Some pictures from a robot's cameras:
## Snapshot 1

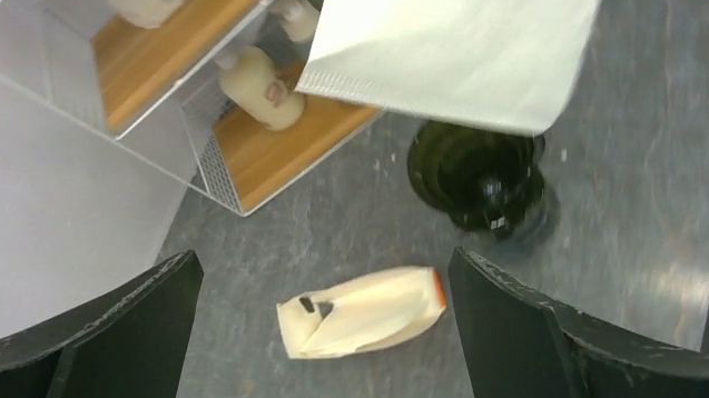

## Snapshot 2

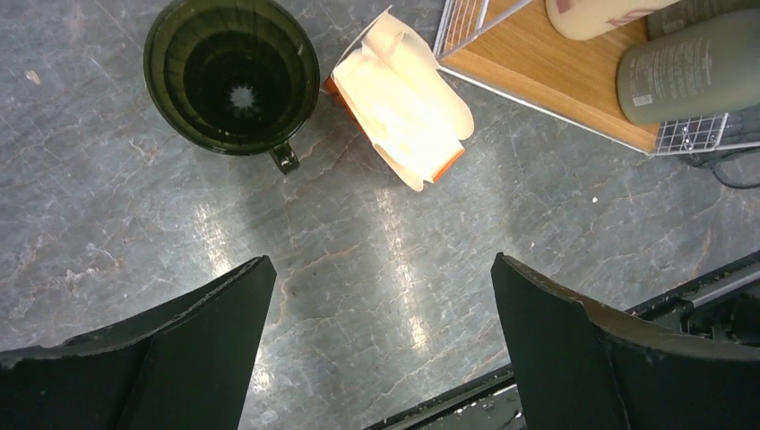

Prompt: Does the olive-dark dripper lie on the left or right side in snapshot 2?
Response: left

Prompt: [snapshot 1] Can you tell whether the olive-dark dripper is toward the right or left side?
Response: right

